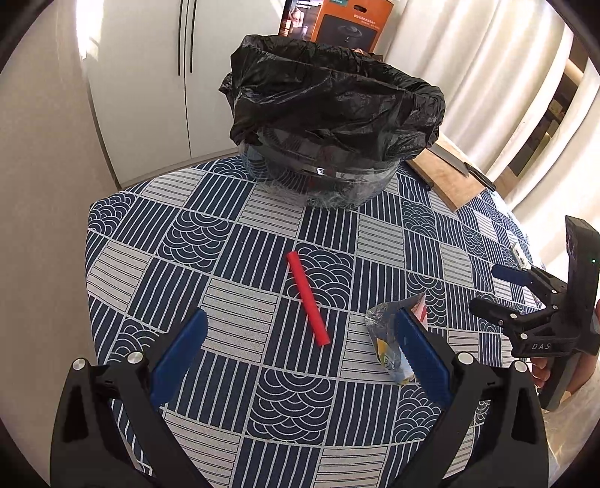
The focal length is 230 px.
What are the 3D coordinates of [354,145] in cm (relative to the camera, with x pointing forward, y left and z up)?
(18.2, -4.8, 8.4)

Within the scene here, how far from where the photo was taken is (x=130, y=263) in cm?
21.1

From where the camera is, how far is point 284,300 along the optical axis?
23.1cm

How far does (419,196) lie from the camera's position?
15.20 inches

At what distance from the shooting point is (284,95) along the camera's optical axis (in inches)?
6.46

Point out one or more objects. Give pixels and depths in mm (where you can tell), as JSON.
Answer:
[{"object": "red straw", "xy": [308, 298], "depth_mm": 227}, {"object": "crumpled snack wrapper", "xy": [390, 338]}, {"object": "blue patterned tablecloth", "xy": [233, 270], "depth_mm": 237}, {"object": "black bag", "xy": [333, 112], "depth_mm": 166}]

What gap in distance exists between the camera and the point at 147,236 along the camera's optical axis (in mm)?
233

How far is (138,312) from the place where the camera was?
18.6 centimetres

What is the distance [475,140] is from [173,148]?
1.588 m

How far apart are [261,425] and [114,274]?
0.721 ft

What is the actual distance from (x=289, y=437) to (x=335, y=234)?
24.0 centimetres

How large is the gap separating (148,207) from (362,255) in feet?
0.939

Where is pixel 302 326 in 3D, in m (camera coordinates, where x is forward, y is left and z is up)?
(0.220, -0.003, -0.081)

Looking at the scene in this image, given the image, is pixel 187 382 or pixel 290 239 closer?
pixel 187 382

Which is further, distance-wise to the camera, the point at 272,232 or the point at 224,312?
the point at 272,232

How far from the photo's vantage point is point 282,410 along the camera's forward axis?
17.0cm

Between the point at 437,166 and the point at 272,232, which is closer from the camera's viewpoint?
the point at 272,232

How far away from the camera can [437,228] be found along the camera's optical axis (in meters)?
0.348
